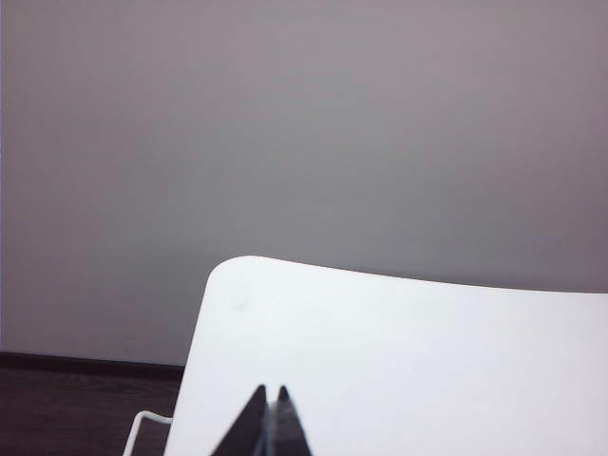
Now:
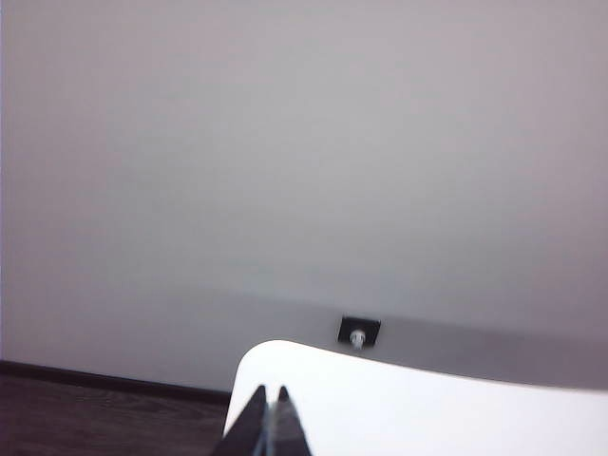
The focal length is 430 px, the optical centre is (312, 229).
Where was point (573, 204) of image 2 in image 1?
[536, 139]
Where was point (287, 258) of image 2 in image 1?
[256, 212]
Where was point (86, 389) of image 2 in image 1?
[46, 373]
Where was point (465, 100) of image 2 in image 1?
[428, 30]
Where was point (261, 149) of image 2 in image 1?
[224, 89]
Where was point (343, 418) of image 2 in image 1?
[320, 317]
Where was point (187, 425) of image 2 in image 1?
[157, 403]
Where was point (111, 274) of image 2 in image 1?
[68, 238]
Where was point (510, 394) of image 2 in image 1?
[488, 295]
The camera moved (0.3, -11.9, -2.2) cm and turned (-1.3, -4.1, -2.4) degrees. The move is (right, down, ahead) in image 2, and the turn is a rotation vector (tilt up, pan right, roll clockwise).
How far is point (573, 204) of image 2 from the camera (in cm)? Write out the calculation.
Same point in image 1: (536, 139)
Lens distortion: small
Corrected for the turn = (536, 139) rotated by (1.3, 4.1, 2.4) degrees = (582, 135)
Shift in y = 135 - 204 = -69 px
Pixels from centre = 135 - 229 = -94 px
Depth = (focal length × move down - pixels from centre × move ahead) / shift = (430 × (-11.9) - (-94) × (-2.2)) / (-69) = (-5117 - 206.8) / (-69) = -5323.8 / (-69) = 77.2 cm
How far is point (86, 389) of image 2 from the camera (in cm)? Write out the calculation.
Same point in image 1: (46, 373)
Lens distortion: small
Corrected for the turn = (46, 373) rotated by (1.3, 4.1, 2.4) degrees = (83, 347)
Shift in y = 347 - 389 = -42 px
Pixels from centre = 347 - 229 = 118 px
Depth = (focal length × move down - pixels from centre × move ahead) / shift = (430 × (-11.9) - 118 × (-2.2)) / (-42) = (-5117 - (-259.6)) / (-42) = -4857.4 / (-42) = 115.7 cm
